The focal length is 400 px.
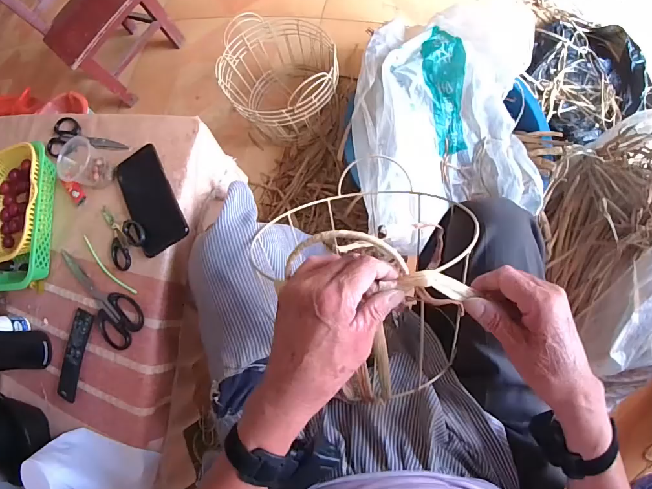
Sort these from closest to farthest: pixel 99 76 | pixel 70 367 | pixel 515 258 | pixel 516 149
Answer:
1. pixel 515 258
2. pixel 70 367
3. pixel 516 149
4. pixel 99 76

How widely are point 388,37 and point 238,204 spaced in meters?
0.539

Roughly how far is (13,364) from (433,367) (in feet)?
2.223

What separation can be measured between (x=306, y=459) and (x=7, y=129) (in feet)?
2.696

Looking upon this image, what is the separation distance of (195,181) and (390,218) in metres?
0.328

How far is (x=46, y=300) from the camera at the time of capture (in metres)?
0.526

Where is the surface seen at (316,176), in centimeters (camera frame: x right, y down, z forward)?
(-2.3, -16.0, 92.1)

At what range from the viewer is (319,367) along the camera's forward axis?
0.289 m

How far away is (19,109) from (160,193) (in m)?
0.720

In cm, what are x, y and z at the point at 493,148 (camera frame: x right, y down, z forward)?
(36.1, -20.7, 78.5)

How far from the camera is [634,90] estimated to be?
83.3cm

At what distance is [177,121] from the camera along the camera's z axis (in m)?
0.554

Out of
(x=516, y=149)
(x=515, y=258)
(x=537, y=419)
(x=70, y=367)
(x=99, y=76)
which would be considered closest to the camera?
(x=537, y=419)

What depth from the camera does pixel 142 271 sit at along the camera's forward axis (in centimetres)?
51.2

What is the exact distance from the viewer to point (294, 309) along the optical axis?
0.309 meters

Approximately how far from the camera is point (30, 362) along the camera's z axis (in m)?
0.500

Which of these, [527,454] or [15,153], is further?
[15,153]

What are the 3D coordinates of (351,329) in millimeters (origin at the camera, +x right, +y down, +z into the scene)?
(21, 68, 313)

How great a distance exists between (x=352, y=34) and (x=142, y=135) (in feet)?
2.355

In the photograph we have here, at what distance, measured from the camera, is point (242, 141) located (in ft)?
3.333

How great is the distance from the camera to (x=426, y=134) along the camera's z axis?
2.442 feet

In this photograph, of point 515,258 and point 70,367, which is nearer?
point 515,258

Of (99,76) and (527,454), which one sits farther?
(99,76)
